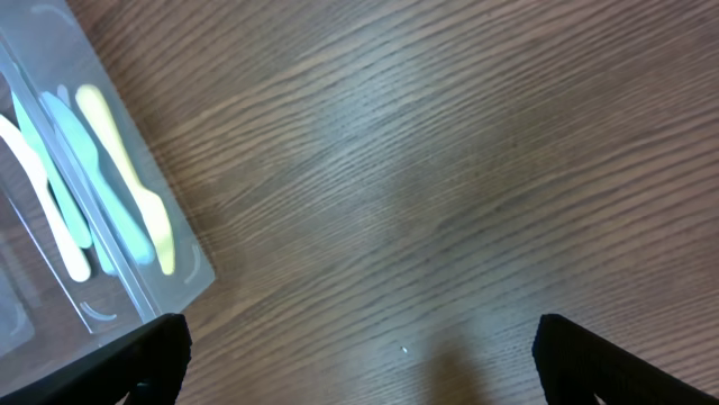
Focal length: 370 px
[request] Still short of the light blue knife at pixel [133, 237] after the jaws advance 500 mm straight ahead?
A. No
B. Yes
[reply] A
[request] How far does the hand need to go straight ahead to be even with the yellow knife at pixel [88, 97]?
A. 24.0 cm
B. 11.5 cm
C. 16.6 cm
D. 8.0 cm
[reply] A
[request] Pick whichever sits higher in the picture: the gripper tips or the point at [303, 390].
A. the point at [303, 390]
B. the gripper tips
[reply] B
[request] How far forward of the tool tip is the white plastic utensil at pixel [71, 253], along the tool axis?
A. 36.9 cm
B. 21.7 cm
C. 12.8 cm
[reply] B
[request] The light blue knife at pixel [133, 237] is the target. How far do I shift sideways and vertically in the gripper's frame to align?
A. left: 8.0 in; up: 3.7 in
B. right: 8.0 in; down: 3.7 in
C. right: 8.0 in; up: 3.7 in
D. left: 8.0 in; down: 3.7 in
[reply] D
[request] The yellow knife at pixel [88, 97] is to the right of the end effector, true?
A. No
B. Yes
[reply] A
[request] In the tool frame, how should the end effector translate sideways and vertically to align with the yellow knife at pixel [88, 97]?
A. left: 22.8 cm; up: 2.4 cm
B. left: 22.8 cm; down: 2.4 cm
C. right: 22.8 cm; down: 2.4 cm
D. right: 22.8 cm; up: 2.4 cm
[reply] A
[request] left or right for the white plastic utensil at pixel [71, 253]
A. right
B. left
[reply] B
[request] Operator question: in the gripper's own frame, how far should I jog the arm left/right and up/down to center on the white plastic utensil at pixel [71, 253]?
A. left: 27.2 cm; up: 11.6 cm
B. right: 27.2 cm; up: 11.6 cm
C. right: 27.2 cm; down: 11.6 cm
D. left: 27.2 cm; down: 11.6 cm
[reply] D
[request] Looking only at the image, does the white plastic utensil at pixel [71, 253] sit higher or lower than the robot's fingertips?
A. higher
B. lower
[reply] A
